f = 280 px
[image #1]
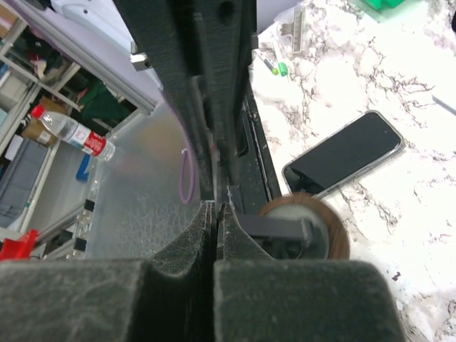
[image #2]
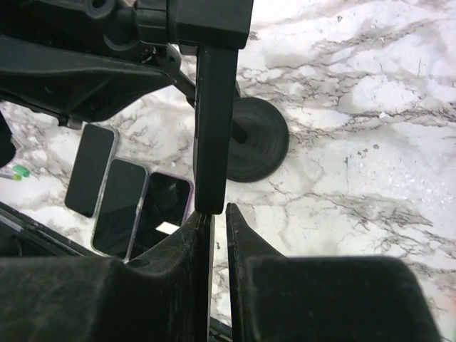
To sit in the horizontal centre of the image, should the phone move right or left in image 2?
Right
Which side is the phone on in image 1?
Right
